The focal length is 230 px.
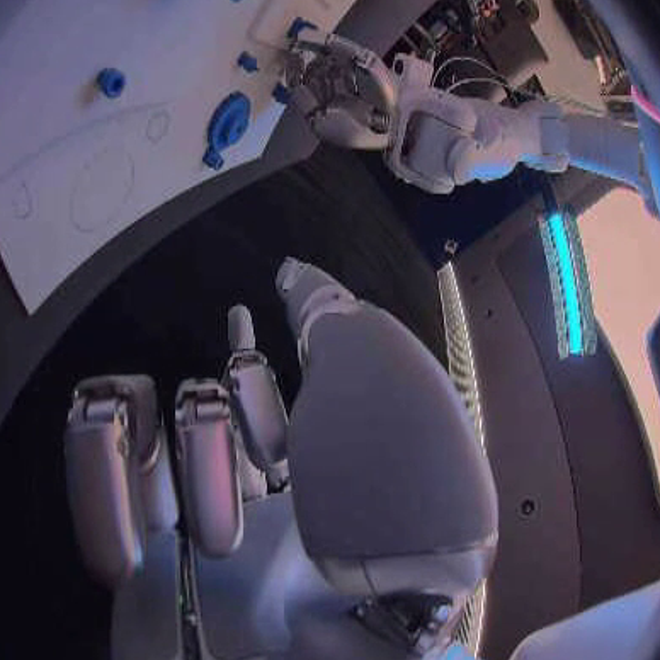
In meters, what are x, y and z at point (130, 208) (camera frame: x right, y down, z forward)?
(-0.187, -0.100, 0.158)

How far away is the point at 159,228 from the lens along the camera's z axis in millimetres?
244

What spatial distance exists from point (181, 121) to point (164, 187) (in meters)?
0.066

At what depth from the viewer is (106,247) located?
0.160 m

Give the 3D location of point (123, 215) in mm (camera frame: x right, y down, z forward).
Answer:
(-191, -94, 153)

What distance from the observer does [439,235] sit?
2.697m

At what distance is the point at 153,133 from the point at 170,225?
0.522ft

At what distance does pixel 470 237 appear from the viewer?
2.604 meters

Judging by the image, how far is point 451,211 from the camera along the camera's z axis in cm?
250.5

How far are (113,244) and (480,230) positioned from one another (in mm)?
3321

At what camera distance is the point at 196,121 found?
0.560 feet

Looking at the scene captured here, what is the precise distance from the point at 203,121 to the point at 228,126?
0.031 meters

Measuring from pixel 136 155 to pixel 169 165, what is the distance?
0.051 meters

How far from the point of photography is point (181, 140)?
0.169 m

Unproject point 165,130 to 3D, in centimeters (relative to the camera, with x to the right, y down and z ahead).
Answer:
(-13.7, -14.6, 14.2)

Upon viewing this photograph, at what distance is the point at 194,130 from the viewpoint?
177 millimetres

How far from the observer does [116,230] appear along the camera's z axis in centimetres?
15.4

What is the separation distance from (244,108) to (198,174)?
0.289ft
